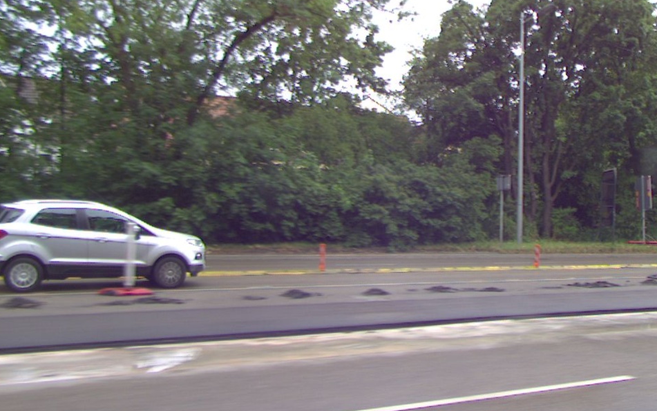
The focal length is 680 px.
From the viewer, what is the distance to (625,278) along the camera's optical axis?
1623cm

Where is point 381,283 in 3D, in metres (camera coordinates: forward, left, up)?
(14.33, -1.13, -1.58)

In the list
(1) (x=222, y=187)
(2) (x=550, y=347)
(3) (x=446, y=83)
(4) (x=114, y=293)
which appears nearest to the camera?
(2) (x=550, y=347)

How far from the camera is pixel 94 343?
27.0ft

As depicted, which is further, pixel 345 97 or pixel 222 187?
pixel 345 97

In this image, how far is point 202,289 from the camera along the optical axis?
500 inches

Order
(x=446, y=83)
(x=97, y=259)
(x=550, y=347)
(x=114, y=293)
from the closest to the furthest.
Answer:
(x=550, y=347) < (x=114, y=293) < (x=97, y=259) < (x=446, y=83)

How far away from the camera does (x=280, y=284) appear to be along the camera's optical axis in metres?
13.7

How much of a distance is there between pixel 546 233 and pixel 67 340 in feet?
85.3

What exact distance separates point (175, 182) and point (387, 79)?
56.9ft

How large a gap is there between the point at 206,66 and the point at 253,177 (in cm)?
421

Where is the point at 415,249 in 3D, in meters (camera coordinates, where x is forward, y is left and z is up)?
(25.61, -3.35, -1.62)

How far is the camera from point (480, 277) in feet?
51.1

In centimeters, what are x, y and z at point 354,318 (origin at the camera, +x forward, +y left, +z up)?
(980, -40, -156)

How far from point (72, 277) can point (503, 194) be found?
21427mm

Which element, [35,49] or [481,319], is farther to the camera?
[35,49]

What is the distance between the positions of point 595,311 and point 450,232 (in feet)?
64.0

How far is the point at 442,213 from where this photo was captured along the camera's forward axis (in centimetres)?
2809

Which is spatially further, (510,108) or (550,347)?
(510,108)

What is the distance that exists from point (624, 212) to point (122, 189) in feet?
81.6

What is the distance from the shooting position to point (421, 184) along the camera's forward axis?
1096 inches

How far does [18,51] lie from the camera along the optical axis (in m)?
29.5

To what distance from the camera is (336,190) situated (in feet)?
87.1
